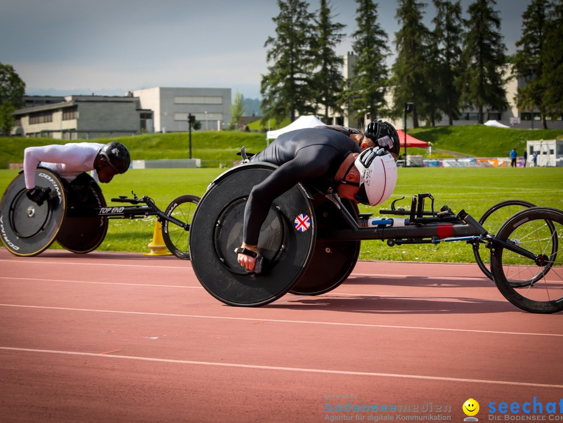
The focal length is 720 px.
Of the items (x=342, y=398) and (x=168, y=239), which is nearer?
(x=342, y=398)

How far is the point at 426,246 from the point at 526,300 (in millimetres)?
6392

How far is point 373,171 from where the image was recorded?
6.66m

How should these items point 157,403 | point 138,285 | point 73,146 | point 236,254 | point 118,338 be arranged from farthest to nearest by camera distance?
point 73,146, point 138,285, point 236,254, point 118,338, point 157,403

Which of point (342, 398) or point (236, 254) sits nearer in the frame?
point (342, 398)

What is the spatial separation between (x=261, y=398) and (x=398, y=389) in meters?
0.83

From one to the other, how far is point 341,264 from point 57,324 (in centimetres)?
290

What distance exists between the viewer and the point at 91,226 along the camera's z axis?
39.8 feet

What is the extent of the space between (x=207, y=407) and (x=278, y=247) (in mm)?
2750

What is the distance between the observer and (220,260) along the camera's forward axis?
270 inches

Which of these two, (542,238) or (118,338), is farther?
(542,238)

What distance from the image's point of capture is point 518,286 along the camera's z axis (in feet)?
22.8

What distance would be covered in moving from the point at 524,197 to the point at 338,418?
66.8 ft

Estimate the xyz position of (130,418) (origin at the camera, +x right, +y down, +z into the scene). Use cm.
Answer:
(-81, 111, 387)

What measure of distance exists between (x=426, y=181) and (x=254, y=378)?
31.8 meters

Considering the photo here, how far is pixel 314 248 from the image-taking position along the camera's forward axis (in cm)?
695

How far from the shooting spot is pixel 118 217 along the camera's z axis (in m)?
11.5

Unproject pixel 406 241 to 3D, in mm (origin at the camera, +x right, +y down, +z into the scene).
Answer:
(1190, 281, 6823)

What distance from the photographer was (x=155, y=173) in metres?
53.2

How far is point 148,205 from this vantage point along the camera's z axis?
441 inches

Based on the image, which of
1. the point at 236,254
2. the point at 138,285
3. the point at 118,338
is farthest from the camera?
the point at 138,285

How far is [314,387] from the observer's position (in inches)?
172

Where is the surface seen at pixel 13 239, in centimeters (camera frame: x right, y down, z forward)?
(-434, 45, 1161)
